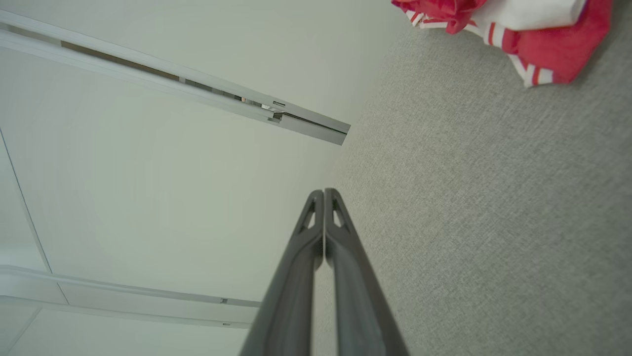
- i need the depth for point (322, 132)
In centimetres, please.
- Point (322, 132) lies at roughly 76 centimetres from the camera.
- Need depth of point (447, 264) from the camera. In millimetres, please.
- Point (447, 264) is at a depth of 168 millimetres.
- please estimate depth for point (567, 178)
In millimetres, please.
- Seen from the camera, point (567, 178) lies at a depth of 117 millimetres.
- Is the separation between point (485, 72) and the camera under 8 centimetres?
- no
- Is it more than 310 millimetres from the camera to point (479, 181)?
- no
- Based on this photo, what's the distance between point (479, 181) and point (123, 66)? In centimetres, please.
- The segment joining point (479, 181) and point (123, 66) has a length of 77 centimetres.
